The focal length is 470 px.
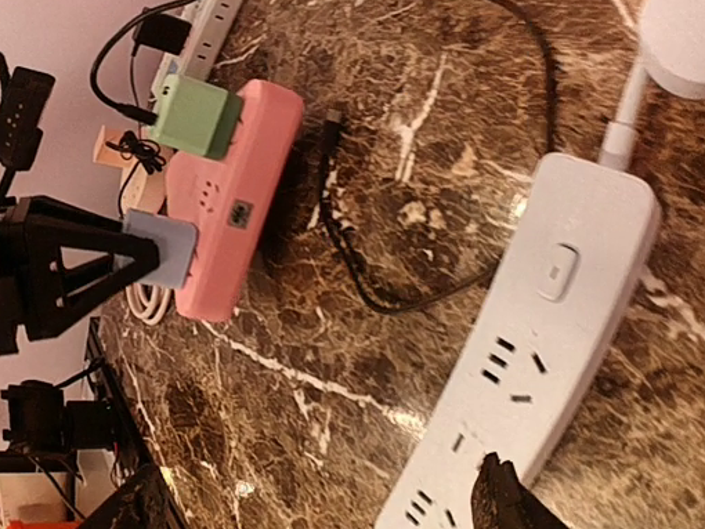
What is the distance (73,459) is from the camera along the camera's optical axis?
0.70 meters

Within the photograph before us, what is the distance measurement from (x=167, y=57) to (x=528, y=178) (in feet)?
1.34

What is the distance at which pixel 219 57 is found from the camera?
41.2cm

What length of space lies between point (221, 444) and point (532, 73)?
0.32 metres

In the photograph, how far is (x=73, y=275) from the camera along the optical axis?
257 mm

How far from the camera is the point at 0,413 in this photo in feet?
1.29

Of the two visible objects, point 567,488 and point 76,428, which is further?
point 76,428

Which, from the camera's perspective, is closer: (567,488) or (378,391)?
(567,488)

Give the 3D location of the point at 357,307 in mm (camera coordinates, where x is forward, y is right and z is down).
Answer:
(249, 3, 23)

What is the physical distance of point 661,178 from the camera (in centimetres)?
14.3

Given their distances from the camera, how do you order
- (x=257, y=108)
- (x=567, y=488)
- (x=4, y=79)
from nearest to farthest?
1. (x=567, y=488)
2. (x=4, y=79)
3. (x=257, y=108)

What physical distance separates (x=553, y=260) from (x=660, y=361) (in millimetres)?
55

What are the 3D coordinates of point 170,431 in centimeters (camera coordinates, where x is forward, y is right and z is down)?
(41.0, -17.1, 16.1)

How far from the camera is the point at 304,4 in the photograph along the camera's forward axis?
316 millimetres

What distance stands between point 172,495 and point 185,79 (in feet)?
1.24

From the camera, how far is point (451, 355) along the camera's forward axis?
20.3cm

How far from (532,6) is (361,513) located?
0.26 m

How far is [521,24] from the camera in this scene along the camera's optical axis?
188 mm

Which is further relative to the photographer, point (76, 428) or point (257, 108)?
point (76, 428)

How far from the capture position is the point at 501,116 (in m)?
0.20

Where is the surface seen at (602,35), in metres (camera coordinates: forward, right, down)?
(0.159, 0.103, -0.092)

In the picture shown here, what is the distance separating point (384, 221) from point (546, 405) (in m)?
0.13

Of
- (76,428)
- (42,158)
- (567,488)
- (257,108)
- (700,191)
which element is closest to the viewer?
(700,191)
